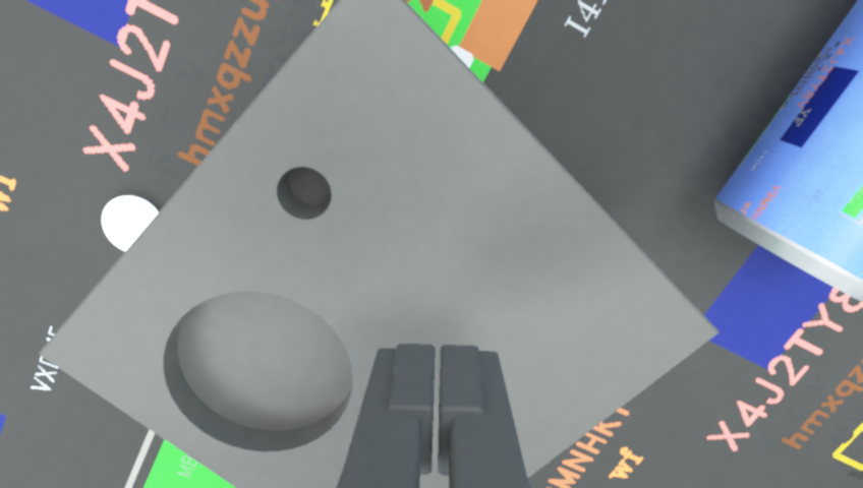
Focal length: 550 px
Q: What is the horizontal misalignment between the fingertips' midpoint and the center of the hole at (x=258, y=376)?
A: 4.1 cm.
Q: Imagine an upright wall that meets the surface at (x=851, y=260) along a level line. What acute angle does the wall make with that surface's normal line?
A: 15°.
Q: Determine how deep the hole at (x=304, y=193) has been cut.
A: 1.0 cm.
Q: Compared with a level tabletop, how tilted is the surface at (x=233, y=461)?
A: 0°.
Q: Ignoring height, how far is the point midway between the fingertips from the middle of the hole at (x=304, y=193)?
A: 3.7 cm.
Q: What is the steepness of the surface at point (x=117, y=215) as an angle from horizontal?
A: 0°.
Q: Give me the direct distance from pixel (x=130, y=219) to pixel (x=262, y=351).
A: 9.0 cm.
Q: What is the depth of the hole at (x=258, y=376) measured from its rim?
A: 0.7 cm.
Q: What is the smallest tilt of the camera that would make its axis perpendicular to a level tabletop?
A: 21°.
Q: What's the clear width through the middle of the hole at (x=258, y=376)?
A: 4.1 cm.
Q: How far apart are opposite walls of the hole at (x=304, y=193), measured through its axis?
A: 1.1 cm.
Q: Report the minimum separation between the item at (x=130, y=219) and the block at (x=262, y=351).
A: 0.5 cm.
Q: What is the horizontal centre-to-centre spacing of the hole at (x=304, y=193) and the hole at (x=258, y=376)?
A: 4.3 cm.
